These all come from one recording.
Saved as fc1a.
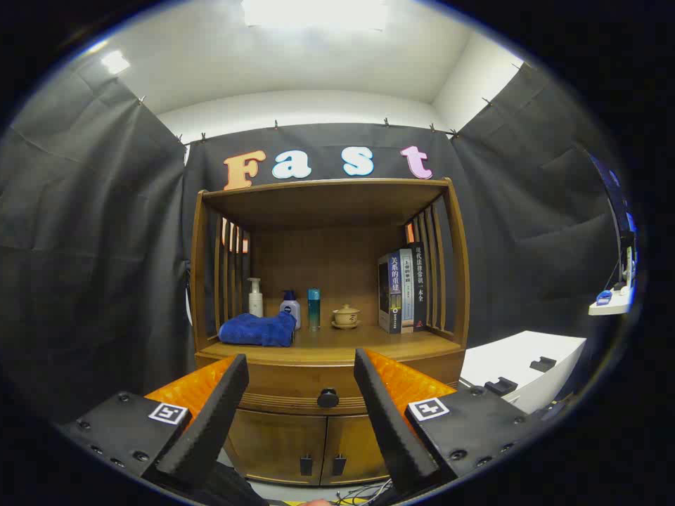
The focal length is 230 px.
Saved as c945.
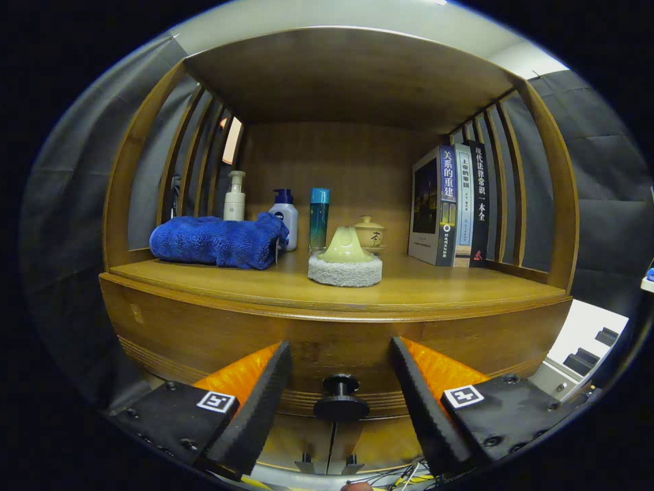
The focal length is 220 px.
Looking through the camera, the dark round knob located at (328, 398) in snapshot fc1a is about 32.9 centimetres away.
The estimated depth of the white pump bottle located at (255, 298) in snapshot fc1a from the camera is 67.6 centimetres.
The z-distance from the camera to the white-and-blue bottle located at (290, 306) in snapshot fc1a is 68.8 centimetres.
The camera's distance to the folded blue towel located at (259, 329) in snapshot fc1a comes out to 47.2 centimetres.
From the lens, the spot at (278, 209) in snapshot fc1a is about 56.6 centimetres away.
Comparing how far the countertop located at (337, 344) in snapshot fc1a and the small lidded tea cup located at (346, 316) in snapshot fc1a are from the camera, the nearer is the countertop.
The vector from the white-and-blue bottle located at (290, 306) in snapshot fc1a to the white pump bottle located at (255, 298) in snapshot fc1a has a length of 11.5 centimetres.
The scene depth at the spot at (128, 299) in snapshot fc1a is 67.9 centimetres.
